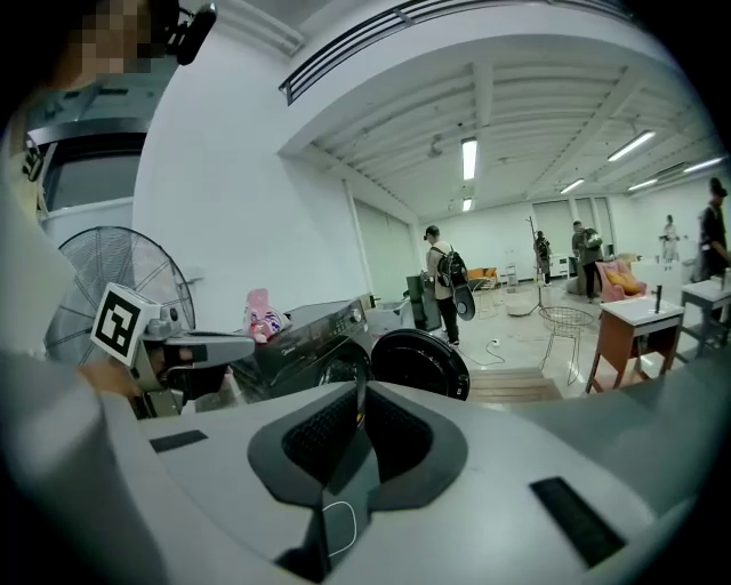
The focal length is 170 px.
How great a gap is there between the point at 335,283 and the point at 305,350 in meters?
1.362

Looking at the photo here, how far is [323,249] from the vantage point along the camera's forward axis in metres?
1.789

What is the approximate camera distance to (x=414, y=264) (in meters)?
5.219

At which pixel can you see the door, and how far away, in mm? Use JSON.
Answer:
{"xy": [423, 361], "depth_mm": 654}

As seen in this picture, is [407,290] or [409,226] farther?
[409,226]

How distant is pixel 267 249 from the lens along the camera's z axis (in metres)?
1.243

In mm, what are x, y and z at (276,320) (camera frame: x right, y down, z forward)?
(-292, 88, 550)

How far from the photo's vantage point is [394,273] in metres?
3.781

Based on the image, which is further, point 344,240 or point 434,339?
point 344,240

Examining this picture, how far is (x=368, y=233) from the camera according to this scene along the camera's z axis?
3.000 meters

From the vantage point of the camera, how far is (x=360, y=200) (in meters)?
2.826

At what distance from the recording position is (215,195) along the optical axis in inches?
34.55

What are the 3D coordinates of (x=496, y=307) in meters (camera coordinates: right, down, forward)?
(2.863, 0.279, 3.130)

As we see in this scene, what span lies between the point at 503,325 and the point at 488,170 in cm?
306.2

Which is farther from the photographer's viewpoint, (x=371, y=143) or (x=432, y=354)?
(x=371, y=143)

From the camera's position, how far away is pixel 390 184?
302.7cm

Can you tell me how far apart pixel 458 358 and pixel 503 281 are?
5.660 metres

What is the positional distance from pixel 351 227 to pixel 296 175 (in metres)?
0.993
